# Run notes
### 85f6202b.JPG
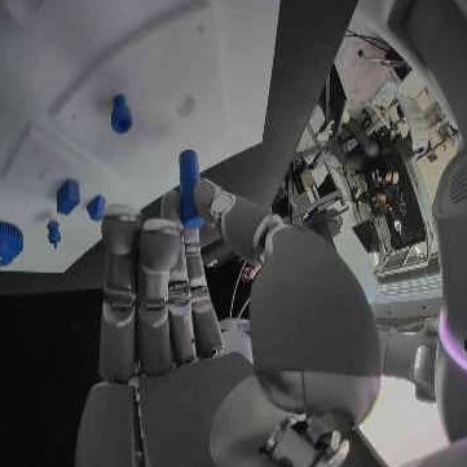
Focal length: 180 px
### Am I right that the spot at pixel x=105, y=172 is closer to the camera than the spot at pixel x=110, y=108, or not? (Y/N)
N

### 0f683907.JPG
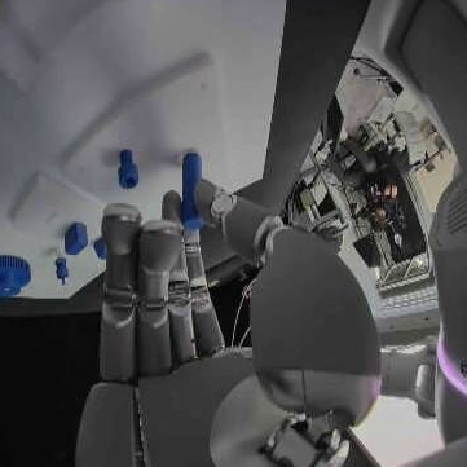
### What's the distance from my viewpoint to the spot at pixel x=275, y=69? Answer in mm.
116 millimetres

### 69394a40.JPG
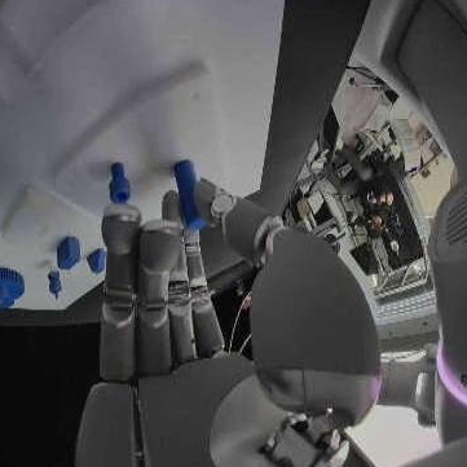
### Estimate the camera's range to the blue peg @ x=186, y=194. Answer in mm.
127 millimetres

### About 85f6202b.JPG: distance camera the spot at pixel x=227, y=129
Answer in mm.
190 millimetres

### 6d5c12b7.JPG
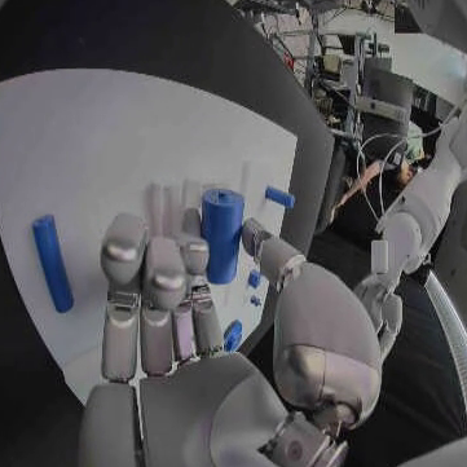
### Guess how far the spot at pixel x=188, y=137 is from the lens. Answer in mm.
146 millimetres

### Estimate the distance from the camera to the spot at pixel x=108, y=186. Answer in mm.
105 millimetres

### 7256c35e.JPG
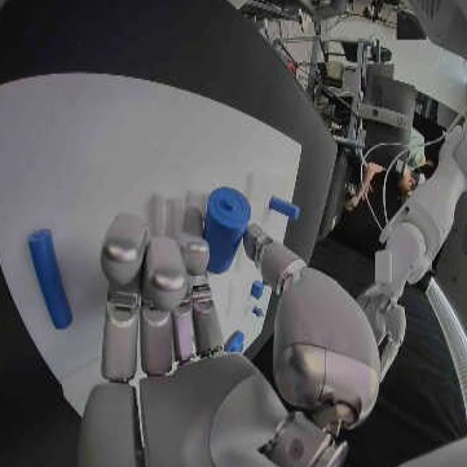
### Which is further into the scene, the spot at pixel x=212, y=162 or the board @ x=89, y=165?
the spot at pixel x=212, y=162

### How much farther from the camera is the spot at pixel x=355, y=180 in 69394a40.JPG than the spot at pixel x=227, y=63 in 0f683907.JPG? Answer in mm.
2164 millimetres

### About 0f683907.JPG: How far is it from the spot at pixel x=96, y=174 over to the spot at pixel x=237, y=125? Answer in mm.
124 millimetres

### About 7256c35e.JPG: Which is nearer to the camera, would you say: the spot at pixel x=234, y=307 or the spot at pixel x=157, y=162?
the spot at pixel x=157, y=162

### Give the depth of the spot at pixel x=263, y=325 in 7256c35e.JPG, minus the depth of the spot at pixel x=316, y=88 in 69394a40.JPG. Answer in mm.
325 millimetres

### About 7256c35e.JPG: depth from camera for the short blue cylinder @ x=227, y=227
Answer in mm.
136 millimetres

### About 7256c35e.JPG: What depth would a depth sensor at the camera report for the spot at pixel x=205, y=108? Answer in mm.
141 millimetres

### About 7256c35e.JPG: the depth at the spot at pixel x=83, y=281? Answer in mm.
95 millimetres

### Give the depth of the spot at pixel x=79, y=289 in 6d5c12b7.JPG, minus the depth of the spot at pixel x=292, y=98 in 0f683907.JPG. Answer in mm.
-53 millimetres

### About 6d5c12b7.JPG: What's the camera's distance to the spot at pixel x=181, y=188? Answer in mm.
155 millimetres

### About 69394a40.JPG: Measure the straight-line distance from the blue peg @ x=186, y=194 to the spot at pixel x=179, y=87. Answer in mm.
61 millimetres

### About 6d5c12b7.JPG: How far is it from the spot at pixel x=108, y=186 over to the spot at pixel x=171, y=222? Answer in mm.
63 millimetres

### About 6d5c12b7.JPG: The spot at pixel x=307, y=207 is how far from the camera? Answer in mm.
511 millimetres

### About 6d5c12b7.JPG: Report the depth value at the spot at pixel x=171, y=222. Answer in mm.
156 millimetres

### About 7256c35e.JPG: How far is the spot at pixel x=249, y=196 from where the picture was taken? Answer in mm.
219 millimetres

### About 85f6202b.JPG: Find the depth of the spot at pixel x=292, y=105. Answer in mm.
201 millimetres

